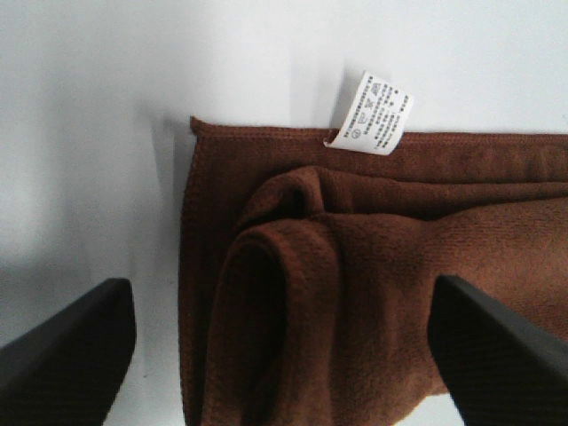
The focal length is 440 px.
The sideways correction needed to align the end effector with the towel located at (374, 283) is 0.026 meters right.
